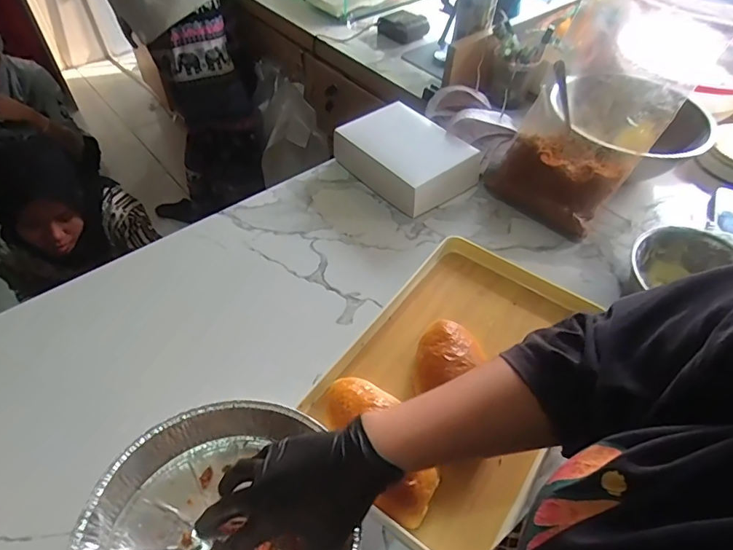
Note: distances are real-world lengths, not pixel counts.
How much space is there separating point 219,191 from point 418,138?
99.2 cm

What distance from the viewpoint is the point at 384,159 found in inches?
31.13

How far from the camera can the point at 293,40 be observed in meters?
1.192

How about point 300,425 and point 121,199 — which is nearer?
point 300,425

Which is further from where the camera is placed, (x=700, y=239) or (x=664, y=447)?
(x=700, y=239)

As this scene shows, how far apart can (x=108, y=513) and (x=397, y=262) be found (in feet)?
1.397

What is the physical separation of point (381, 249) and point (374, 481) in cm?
38.1

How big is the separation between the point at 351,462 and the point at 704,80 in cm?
97.6

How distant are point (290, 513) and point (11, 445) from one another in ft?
1.189

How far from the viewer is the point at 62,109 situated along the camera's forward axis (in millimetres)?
1597

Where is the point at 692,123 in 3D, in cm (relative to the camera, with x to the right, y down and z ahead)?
(51.3, -23.8, 74.1)

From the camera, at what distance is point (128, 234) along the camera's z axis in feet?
3.948

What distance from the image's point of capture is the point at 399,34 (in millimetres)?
1093

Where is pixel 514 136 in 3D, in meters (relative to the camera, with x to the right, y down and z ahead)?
(0.237, -0.222, 0.757)

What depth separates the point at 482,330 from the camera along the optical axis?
571 millimetres

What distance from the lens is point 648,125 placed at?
2.032 ft

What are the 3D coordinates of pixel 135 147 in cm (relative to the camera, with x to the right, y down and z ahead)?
(-109.0, -60.0, 222.2)

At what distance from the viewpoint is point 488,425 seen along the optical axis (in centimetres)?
34.1

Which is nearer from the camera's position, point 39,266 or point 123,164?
point 39,266

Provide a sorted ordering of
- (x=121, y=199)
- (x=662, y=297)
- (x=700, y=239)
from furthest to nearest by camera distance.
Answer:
(x=121, y=199)
(x=700, y=239)
(x=662, y=297)

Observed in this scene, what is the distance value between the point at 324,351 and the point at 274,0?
3.491 feet

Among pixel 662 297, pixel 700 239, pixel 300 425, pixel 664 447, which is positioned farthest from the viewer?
pixel 700 239

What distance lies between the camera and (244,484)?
370 mm
